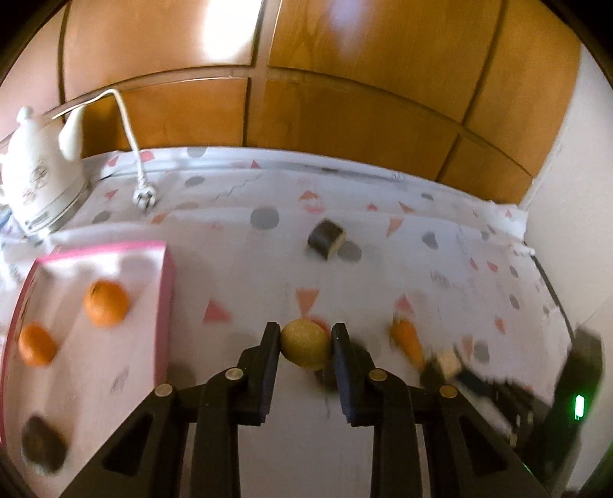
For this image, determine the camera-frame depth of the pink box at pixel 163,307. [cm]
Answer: 14.9
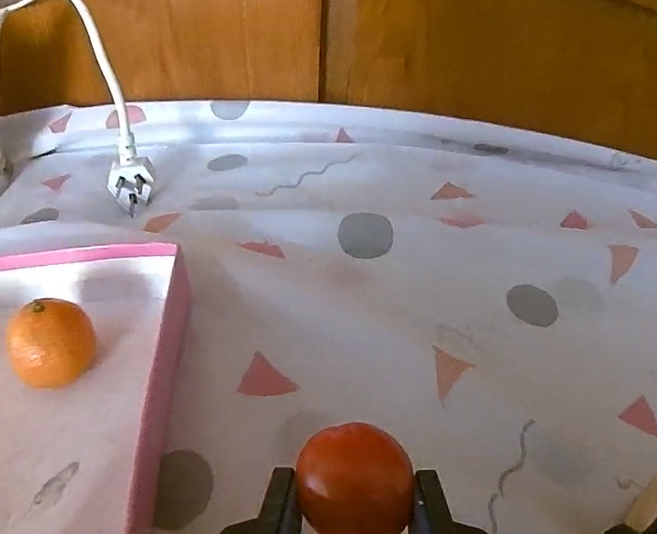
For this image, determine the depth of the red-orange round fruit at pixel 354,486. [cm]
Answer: 10.1
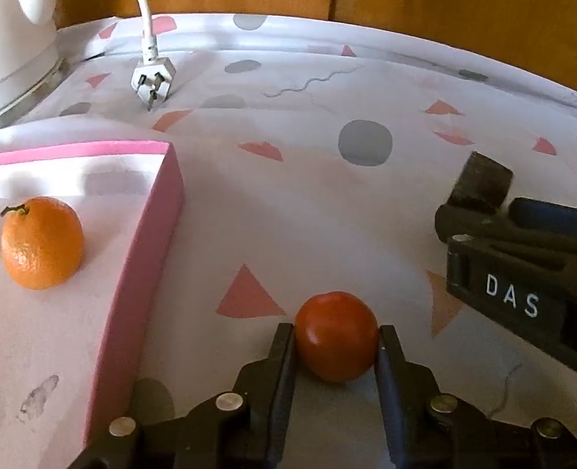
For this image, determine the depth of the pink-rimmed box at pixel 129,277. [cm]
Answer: 10.8
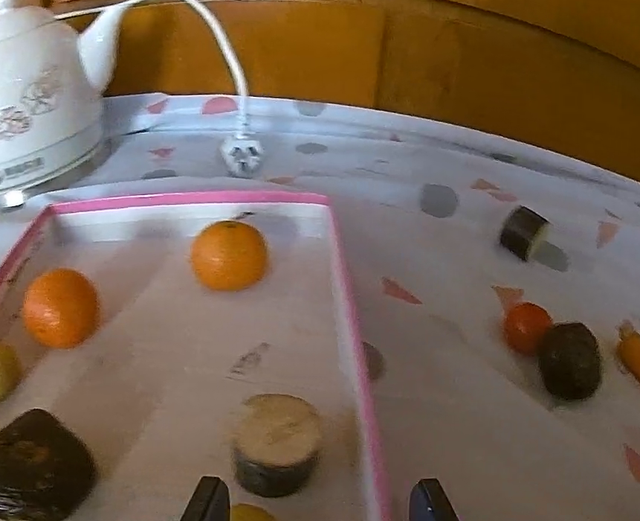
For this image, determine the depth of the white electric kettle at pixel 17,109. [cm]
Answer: 29.7
